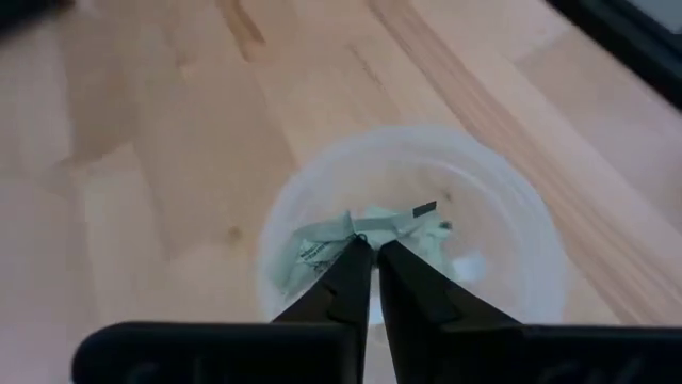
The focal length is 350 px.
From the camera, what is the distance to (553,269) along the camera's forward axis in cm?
14.9

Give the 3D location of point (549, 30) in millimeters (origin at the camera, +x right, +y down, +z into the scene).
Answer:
(114, -92, 189)

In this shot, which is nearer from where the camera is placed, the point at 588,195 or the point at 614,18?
the point at 588,195

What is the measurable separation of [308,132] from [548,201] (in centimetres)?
12.8

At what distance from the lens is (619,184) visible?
0.508ft

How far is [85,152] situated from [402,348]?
0.825 feet

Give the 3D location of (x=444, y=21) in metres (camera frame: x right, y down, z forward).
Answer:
(0.061, -0.105, 0.206)

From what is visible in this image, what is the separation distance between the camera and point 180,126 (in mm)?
222

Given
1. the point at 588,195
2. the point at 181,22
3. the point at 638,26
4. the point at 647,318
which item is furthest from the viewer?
the point at 181,22

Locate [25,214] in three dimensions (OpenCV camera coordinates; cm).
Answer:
(-21.0, 1.3, 22.5)

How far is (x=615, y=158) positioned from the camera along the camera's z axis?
159 mm

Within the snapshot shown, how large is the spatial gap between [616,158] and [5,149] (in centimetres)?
38.7

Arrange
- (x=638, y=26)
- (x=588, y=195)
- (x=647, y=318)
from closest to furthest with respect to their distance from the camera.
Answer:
(x=647, y=318) < (x=588, y=195) < (x=638, y=26)

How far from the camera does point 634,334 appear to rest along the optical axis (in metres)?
0.034

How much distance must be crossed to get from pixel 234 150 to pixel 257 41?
8.3 cm

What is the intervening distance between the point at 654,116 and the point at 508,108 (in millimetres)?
64

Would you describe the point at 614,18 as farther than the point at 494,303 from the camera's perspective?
Yes

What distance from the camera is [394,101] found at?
194 mm

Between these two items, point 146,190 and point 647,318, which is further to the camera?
point 146,190

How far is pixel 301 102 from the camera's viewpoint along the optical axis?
20.8cm

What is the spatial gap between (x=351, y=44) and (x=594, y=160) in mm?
148

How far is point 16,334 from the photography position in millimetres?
195

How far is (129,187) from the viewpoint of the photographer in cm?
21.4
